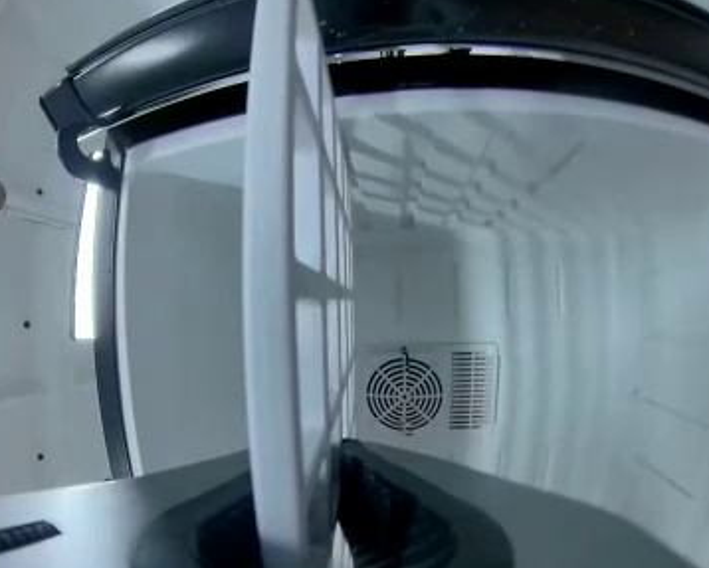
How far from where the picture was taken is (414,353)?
307mm

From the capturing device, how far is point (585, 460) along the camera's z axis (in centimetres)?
26.2

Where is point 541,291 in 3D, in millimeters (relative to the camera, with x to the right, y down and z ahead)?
(203, 7, 299)

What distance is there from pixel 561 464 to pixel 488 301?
8.00 inches

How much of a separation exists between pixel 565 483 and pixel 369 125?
0.402m

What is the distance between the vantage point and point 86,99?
0.098 m

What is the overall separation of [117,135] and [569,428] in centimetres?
46.5

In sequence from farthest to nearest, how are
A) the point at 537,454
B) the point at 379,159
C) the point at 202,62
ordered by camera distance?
the point at 537,454 > the point at 379,159 > the point at 202,62

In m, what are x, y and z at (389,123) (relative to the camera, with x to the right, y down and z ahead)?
(0.016, -0.071, 0.124)

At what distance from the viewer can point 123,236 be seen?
13.1cm

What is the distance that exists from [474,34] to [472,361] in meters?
0.288

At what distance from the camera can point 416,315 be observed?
0.310m

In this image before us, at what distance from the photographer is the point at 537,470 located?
0.902 ft

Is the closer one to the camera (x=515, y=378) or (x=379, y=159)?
(x=379, y=159)

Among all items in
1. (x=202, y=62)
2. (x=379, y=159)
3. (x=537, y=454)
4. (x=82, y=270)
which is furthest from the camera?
(x=82, y=270)

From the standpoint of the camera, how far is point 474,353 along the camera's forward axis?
305 millimetres

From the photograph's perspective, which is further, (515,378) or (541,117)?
(515,378)

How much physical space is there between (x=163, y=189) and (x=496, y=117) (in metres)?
0.172

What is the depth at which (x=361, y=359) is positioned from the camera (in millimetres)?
309

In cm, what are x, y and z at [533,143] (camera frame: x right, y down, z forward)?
(9.7, -7.5, 14.2)

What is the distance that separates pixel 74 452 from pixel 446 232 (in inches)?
127.03

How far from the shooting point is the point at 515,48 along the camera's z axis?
9.5 cm

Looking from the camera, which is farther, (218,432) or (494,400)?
(494,400)
